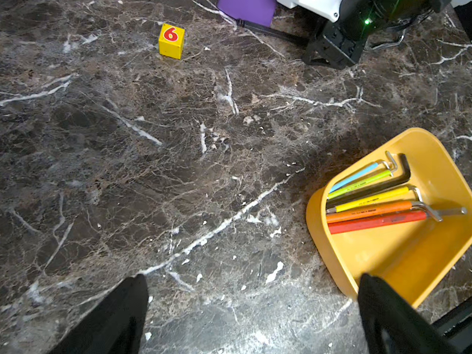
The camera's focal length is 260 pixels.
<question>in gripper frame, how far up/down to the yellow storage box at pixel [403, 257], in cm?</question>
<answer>21.7 cm down.</answer>
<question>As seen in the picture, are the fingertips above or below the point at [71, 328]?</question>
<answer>Above.</answer>
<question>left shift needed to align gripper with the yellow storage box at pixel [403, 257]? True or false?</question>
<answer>False.</answer>
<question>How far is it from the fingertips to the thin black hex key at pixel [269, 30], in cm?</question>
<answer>40.5 cm.</answer>
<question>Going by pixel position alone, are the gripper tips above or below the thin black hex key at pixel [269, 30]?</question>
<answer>Below.</answer>
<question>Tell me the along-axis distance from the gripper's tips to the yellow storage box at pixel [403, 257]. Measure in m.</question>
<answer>0.198 m.</answer>
